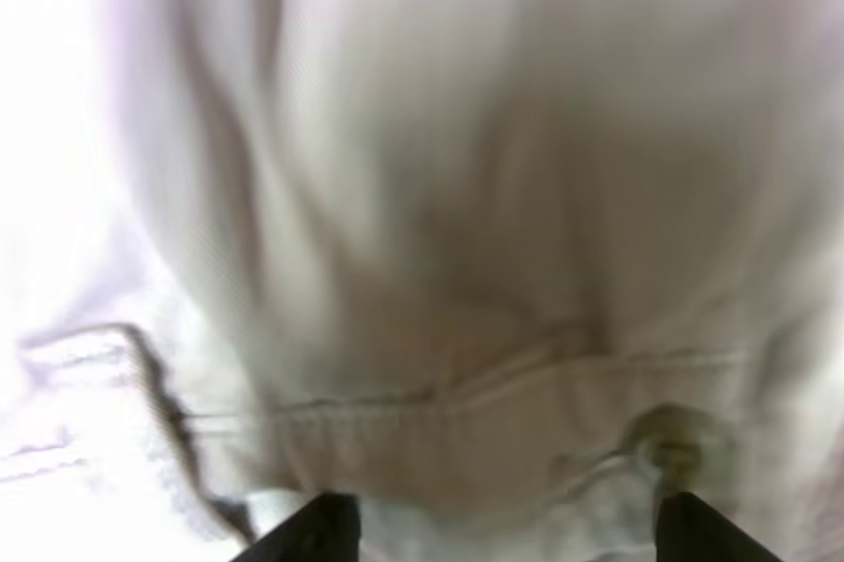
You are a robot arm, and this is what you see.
The distance from the fingertips to the cloth near 463,228 is 0.05 m.
